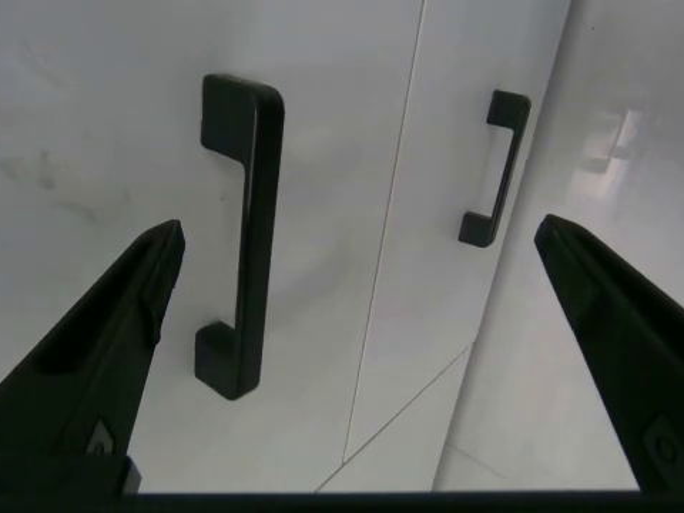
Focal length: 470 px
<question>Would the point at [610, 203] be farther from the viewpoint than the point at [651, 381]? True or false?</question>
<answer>true</answer>
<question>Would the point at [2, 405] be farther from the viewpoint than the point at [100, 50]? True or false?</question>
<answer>false</answer>
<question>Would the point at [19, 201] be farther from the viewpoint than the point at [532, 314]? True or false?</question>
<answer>false</answer>
